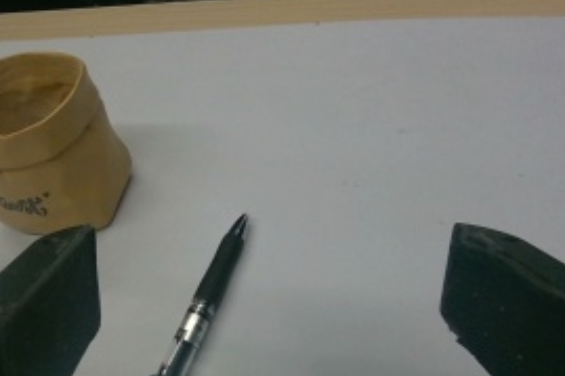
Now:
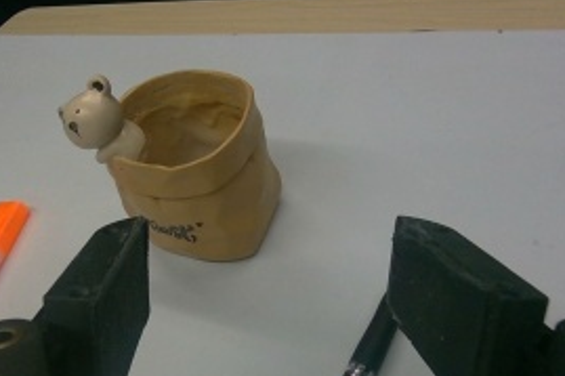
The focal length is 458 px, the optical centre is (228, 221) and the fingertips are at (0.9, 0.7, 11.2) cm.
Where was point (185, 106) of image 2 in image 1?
[28, 89]
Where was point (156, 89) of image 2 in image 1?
out of view
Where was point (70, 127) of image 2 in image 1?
out of view
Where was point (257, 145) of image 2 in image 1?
[94, 115]
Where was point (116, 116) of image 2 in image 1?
out of view
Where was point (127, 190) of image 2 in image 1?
out of view
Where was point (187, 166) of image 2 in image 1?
[21, 133]
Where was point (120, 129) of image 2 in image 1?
out of view
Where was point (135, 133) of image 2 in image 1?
out of view
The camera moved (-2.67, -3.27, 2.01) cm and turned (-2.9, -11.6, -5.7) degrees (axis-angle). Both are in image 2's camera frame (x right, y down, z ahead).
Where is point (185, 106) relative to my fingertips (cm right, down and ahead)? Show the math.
In image 1: (28, 89)
Lens distortion: small
With the camera's turn undone = (28, 89) rotated by (2.9, 11.6, 5.7) degrees = (143, 58)
Disparity in y = 58 - 106 = -48 px
Pixels from centre = 58 - 221 = -163 px
Depth = (focal length * move down - pixels from centre * move ahead) / disparity = (458 * (-3.27) - (-163) * 2.01) / (-48) = (-1497.66 - (-327.63)) / (-48) = -1170.03 / (-48) = 24.4 cm
Right of the camera = (x - centre x) * depth / focal length = (185 - 228) * 24.4 / 458 = -2.3 cm
Down from the camera = (y - centre y) * depth / focal length = (106 - 221) * 24.4 / 458 = -6.1 cm
From the fingertips = (right, down, depth) - fingertips = (-2.3, -6.1, 24.4) - (0.9, 0.7, 11.2) = (-3.2, -6.8, 13.2) cm
Would the fingertips close on that exact spot? no
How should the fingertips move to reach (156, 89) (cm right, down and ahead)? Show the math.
In image 1: out of view, so can't triangulate
Depth ~ 23.5 cm
Right of the camera = (x - centre x) * depth / focal length = (156 - 228) * 23.5 / 458 = -3.7 cm
Down from the camera = (y - centre y) * depth / focal length = (89 - 221) * 23.5 / 458 = -6.8 cm
From the fingertips = (right, down, depth) - fingertips = (-3.7, -6.8, 23.5) - (0.9, 0.7, 11.2) = (-4.6, -7.5, 12.3) cm
Would the fingertips close on that exact spot? no
